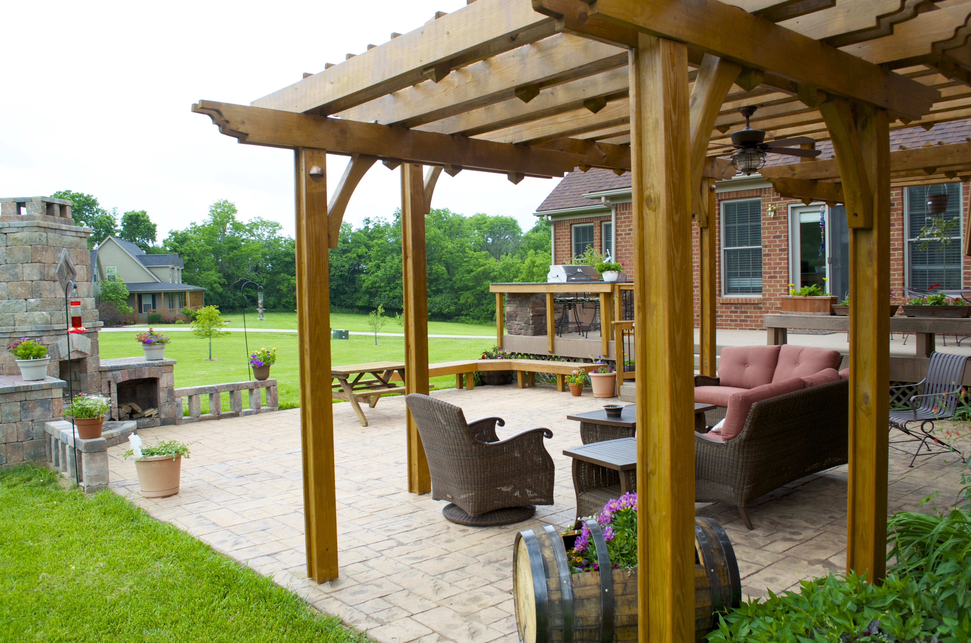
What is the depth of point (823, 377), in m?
5.133
